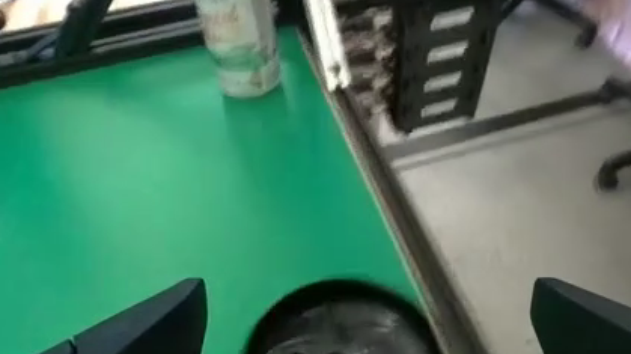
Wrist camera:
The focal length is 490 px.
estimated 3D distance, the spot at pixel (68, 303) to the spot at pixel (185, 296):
10.4 inches
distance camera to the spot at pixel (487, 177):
62.0 inches
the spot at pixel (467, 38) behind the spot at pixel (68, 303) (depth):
10.5 inches
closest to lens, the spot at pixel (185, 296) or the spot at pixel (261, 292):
the spot at pixel (185, 296)
